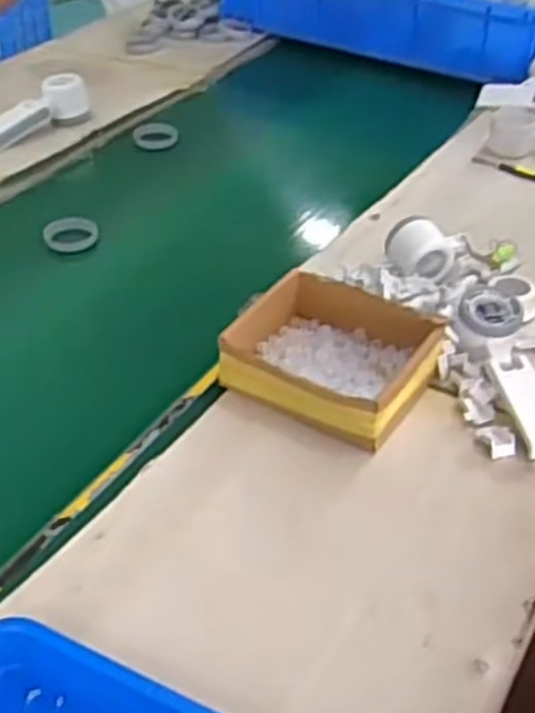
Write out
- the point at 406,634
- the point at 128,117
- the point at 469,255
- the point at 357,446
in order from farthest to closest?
the point at 128,117
the point at 469,255
the point at 357,446
the point at 406,634

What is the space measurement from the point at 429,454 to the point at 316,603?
186mm

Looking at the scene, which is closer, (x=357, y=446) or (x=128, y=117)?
(x=357, y=446)

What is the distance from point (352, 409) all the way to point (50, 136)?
783mm

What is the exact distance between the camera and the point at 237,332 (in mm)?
787

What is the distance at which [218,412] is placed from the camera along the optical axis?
30.51 inches

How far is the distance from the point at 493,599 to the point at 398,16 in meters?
1.23

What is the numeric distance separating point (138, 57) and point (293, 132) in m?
0.35

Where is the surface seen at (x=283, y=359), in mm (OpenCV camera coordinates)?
(15, 3, 823)

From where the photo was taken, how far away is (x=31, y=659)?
54.5 centimetres

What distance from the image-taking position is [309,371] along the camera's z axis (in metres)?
0.81

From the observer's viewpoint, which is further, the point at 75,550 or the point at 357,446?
the point at 357,446

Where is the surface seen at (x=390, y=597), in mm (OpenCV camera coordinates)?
(90, 177, 627)

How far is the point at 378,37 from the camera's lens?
1.61 m

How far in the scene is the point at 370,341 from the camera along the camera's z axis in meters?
0.85

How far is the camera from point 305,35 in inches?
65.64

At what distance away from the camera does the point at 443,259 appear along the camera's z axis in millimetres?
942

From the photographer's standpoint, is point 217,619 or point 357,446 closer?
point 217,619

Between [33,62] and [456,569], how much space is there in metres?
1.37

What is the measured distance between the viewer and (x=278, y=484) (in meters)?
0.71

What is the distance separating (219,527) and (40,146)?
2.628ft

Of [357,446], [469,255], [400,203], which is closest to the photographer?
[357,446]

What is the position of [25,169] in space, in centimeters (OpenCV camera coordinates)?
(-32.7, -25.0, 119.3)
